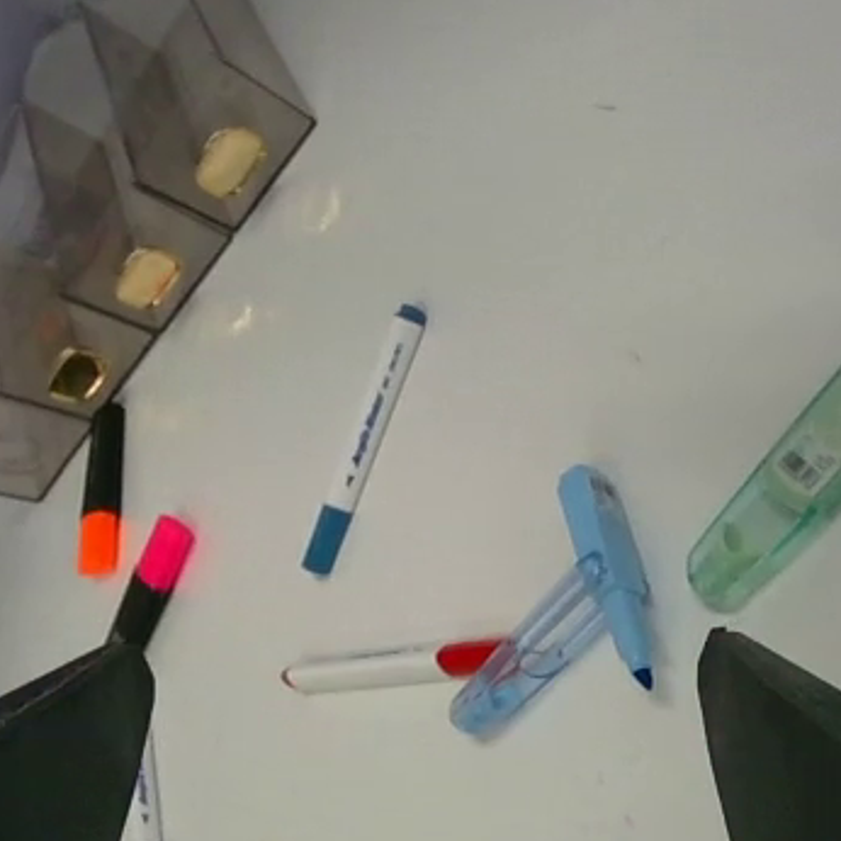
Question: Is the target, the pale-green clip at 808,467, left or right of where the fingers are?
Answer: right

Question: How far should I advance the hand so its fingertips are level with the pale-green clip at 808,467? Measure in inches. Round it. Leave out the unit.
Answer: 4

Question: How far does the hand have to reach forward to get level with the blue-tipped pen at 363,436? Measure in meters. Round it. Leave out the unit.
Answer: 0.22

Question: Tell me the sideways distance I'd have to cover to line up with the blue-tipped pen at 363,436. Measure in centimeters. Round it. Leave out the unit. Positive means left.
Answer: 3

